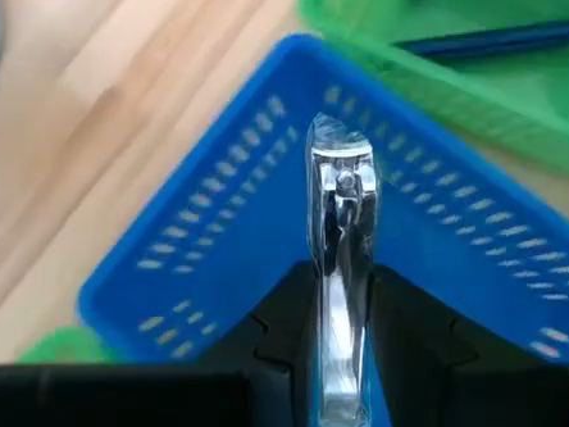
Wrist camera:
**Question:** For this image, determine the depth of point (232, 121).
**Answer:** Approx. 13.0cm.

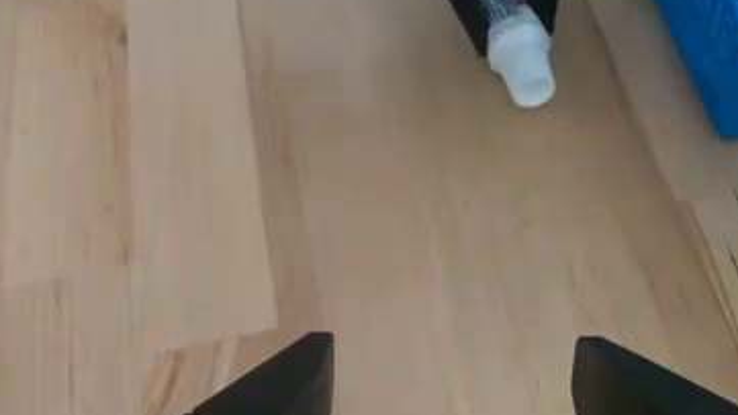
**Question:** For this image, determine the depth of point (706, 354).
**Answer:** Approx. 19.4cm.

